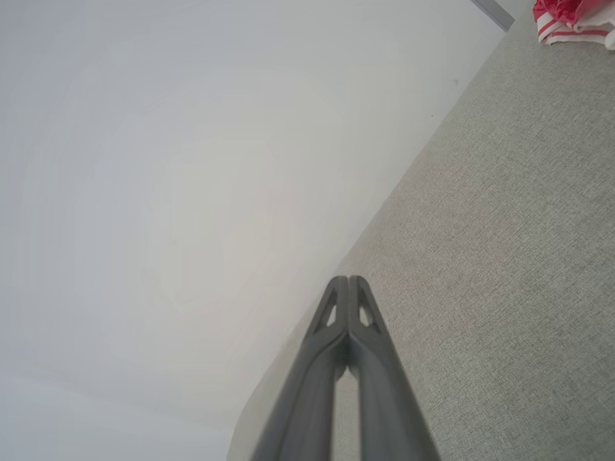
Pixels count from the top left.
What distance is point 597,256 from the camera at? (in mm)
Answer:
That's 138 millimeters.
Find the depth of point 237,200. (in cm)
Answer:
About 60 centimeters from the camera.
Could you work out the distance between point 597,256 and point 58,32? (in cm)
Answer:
65 centimeters
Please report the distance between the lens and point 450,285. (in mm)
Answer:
The depth is 222 millimeters.
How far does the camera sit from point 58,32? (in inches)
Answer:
I'd estimate 18 inches.
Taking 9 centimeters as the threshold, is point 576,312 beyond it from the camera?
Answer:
yes
